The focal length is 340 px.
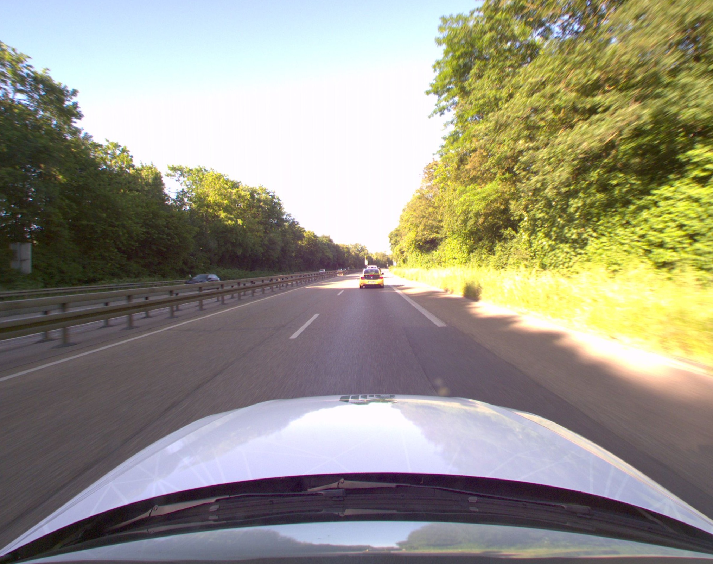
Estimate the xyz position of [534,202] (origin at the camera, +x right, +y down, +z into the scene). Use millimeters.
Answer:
(7756, -3423, 14518)

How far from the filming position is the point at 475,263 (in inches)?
1089

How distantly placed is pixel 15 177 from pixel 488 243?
31.9 meters

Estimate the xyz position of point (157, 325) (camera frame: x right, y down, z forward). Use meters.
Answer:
(-5.30, 1.14, 9.28)

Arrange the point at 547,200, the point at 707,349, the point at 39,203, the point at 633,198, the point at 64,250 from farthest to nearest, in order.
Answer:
1. the point at 64,250
2. the point at 39,203
3. the point at 547,200
4. the point at 633,198
5. the point at 707,349

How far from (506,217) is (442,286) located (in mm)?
6560

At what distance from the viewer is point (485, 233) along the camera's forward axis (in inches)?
1071

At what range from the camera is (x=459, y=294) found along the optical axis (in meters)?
18.4

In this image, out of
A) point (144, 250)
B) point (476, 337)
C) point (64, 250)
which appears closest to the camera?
point (476, 337)

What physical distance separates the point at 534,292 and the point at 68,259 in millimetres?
32647

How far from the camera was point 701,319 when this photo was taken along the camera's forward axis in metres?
5.34

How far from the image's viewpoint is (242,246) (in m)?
56.5

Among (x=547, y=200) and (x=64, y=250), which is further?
(x=64, y=250)

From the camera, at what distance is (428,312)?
1127cm

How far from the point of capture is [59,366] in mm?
5516

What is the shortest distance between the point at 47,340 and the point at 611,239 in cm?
1741

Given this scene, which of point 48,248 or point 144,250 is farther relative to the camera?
point 144,250

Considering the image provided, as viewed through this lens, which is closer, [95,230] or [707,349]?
[707,349]

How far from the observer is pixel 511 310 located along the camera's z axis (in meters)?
11.8

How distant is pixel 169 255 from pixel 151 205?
5646mm

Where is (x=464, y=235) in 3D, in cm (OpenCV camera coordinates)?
(936, -401, 2914)

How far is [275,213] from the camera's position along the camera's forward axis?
78.6 metres

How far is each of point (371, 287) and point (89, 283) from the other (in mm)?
24751
